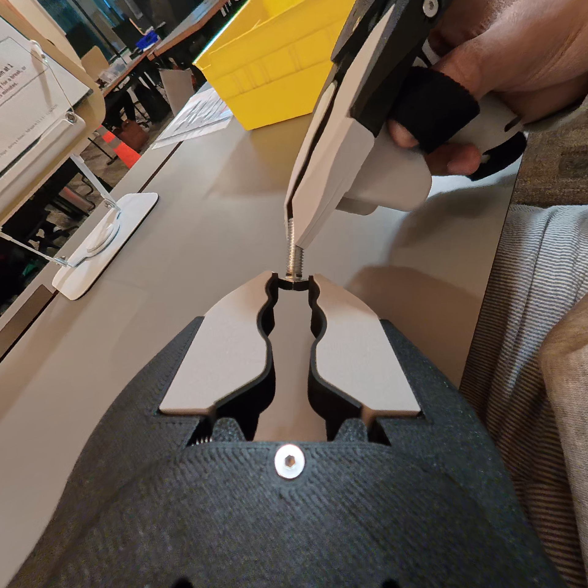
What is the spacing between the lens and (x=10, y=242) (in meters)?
1.603

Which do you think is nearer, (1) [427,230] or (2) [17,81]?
(1) [427,230]

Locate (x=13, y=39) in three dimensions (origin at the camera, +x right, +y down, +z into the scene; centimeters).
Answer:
(-33.9, -30.7, 29.8)

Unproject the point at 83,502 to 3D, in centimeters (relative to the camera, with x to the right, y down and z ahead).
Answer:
(-4.1, 4.0, 4.8)

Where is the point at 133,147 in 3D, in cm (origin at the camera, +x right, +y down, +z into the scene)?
(-234.9, -214.7, 361.4)

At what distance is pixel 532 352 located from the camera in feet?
0.575

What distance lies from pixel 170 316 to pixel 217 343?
21.0 cm

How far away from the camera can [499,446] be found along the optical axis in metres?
0.159

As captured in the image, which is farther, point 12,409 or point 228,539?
point 12,409

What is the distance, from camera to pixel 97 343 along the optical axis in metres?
0.302

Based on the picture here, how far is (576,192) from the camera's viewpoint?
83.9cm

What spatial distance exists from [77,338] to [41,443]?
0.403 ft

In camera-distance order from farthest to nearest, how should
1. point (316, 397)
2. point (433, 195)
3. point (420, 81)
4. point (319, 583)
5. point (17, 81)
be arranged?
point (17, 81) > point (433, 195) > point (420, 81) > point (316, 397) > point (319, 583)

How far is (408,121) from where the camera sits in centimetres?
10.0

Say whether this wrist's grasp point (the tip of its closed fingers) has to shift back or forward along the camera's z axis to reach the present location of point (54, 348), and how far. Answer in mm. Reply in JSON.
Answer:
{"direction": "forward", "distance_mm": 199}

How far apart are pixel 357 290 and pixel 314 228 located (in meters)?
0.081

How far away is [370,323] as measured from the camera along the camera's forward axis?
0.091 m

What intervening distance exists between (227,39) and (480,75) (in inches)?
16.63

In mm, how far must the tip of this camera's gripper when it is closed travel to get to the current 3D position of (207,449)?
103

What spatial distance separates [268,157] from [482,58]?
0.915ft

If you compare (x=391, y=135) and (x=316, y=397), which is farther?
(x=391, y=135)

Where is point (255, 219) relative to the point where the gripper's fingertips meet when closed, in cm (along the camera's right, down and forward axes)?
(-4.2, -7.6, 13.8)

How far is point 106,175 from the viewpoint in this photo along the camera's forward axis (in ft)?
12.490

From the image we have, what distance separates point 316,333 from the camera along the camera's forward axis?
0.108 m

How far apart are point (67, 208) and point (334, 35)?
4.362 m

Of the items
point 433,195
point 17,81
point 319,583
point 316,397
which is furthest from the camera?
point 17,81

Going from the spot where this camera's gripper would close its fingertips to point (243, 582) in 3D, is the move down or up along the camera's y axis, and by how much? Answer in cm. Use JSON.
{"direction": "down", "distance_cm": 5.2}
